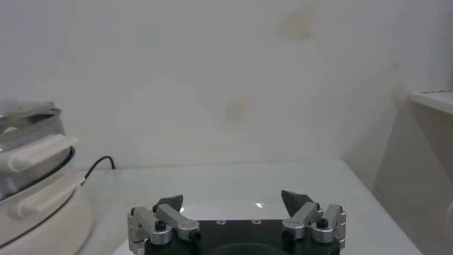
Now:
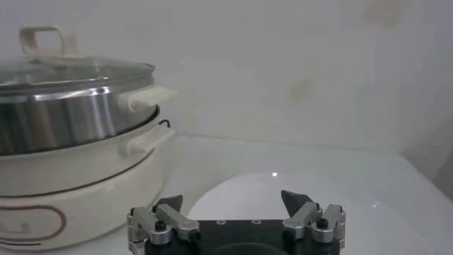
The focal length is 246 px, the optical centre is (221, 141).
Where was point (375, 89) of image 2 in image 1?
[303, 101]
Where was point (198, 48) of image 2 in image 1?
[126, 81]
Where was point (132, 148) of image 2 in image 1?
[25, 209]
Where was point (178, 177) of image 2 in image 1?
[112, 218]
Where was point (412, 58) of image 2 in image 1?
[330, 69]
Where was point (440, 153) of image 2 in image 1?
[375, 154]
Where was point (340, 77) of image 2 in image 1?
[268, 94]
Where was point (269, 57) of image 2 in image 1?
[197, 82]
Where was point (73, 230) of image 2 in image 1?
out of view
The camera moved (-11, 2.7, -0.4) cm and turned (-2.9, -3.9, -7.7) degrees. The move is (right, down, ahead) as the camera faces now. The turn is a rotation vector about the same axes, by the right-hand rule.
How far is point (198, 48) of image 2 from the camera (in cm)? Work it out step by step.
Same point in image 1: (126, 81)
Lens distortion: small
Without the rotation = (126, 81) rotated by (2.9, 3.9, 7.7) degrees = (153, 58)
Disparity in x = 153 - 198 = -45 px
Pixels from centre = 153 - 221 = -68 px
Depth = (focal length · move right - pixels from centre · move ahead) / disparity = (246 · (-11) - (-68) · (-0.4)) / (-45) = (-2706 - 27.2) / (-45) = -2733.2 / (-45) = 60.7 cm
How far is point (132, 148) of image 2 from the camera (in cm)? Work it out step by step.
Same point in image 1: (25, 209)
Lens distortion: small
Without the rotation = (25, 209) rotated by (2.9, 3.9, 7.7) degrees = (47, 169)
Disparity in x = 47 - 132 = -85 px
Pixels from centre = 47 - 221 = -174 px
Depth = (focal length · move right - pixels from centre · move ahead) / disparity = (246 · (-11) - (-174) · (-0.4)) / (-85) = (-2706 - 69.6) / (-85) = -2775.6 / (-85) = 32.7 cm
